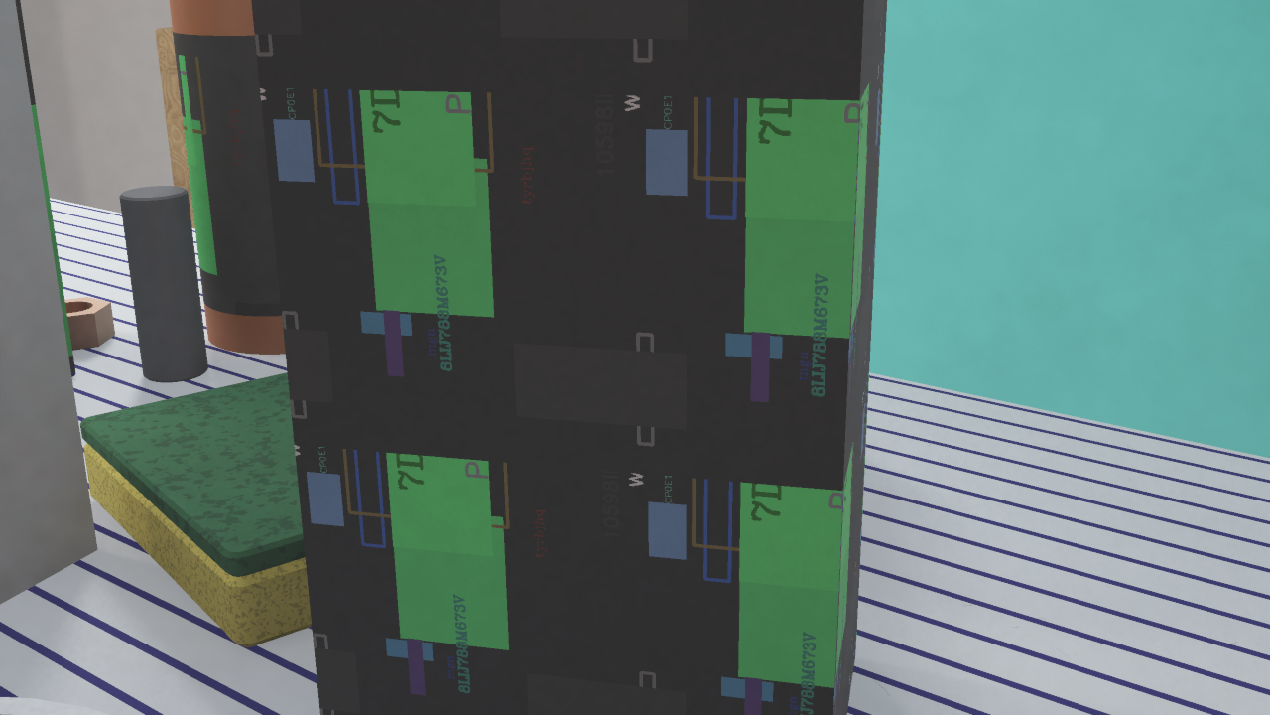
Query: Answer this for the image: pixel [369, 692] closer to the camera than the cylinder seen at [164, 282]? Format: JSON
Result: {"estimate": true}
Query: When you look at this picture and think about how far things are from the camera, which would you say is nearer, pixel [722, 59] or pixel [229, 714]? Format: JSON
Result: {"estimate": "pixel [722, 59]"}
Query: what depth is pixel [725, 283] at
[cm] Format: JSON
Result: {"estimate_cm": 20.9}
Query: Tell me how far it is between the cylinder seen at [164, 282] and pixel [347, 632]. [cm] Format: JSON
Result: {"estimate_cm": 25.7}
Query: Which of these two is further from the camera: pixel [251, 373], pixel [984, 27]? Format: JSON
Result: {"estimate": "pixel [984, 27]"}
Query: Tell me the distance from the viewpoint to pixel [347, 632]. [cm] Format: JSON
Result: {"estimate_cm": 24.6}
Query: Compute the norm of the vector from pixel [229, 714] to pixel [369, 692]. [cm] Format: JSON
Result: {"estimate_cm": 4.8}
